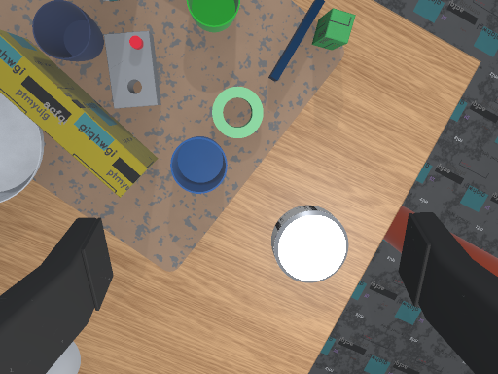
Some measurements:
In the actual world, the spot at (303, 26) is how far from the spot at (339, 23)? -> About 4.6 cm
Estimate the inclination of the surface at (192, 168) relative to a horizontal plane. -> About 0 deg
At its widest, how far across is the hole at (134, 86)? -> About 1.4 cm
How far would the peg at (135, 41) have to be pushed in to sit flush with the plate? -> About 1.2 cm
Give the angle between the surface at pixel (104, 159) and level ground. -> About 0 deg
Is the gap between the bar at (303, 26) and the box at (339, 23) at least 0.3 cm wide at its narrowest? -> Yes
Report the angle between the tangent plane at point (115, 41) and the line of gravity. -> About 90 deg
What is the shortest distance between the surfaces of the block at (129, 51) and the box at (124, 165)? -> About 1.2 cm
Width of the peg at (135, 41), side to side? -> About 1.2 cm
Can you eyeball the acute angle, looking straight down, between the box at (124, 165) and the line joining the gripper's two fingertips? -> About 45 deg
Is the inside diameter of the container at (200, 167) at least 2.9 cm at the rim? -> Yes
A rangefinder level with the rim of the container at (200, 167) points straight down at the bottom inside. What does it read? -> About 4.3 cm
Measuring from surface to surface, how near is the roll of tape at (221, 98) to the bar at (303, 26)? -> About 2.4 cm
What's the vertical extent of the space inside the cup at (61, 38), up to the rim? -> About 6.6 cm
